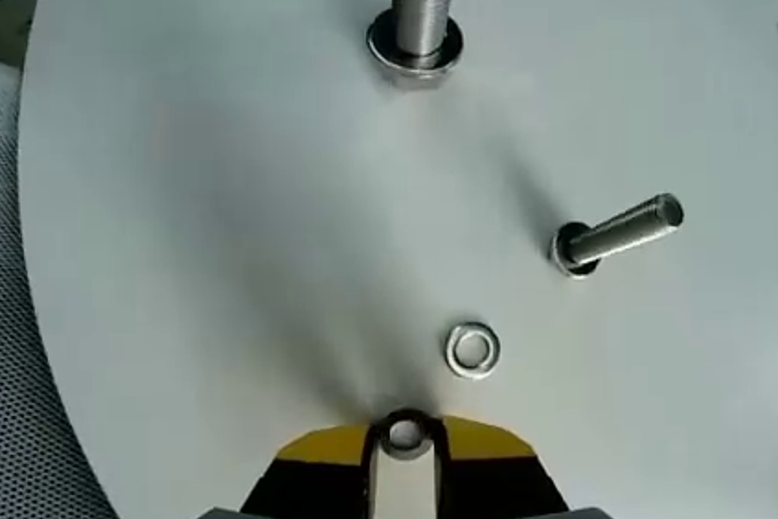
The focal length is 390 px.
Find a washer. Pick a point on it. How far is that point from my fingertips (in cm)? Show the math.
Where the fingertips would meet: at (424, 408), depth: about 12.8 cm
Washer: at (473, 330), depth: about 12.4 cm
Ahead = object depth - fingertip depth = 12.4 - 12.8 = -0.4 cm
Right of the fingertips: about 1.5 cm
Down from the fingertips: about -2.9 cm
Straight-line distance = sqrt(ahead^2 + right^2 + down^2) = sqrt((-0.4)^2 + 1.5^2 + (-2.9)^2) = 3.3 cm
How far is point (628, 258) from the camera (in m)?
0.130
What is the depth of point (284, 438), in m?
0.118
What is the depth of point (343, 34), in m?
0.146
